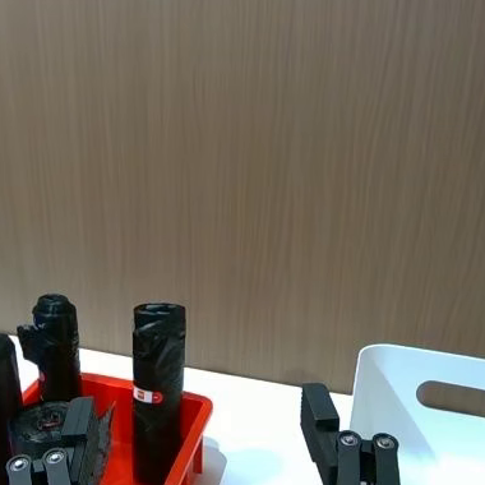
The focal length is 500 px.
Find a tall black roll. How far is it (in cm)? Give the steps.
Location: (157, 320)
Endpoints: (134, 395), (180, 395)
Apparent size = 180 - 134 = 46 px
Real size ≈ 4.0 cm
Depth = focal length · real size / apparent size = 500 · 4.0 / 46 = 43.5 cm
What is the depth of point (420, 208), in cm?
51.0
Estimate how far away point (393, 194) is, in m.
0.514
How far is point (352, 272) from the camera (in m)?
0.552
